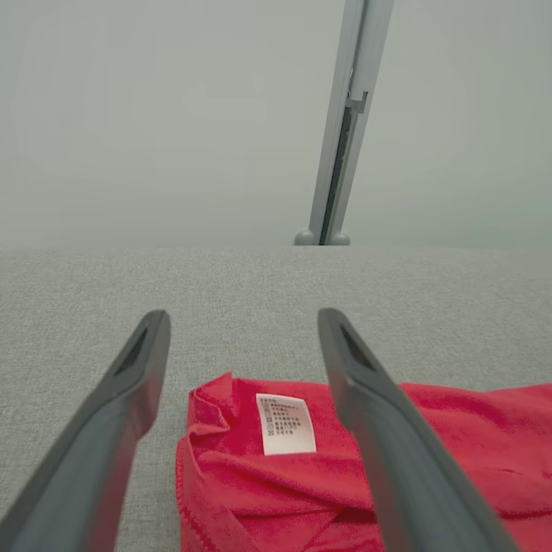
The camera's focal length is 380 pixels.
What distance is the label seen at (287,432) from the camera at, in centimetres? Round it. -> 19 centimeters
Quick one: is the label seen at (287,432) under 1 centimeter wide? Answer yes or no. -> No
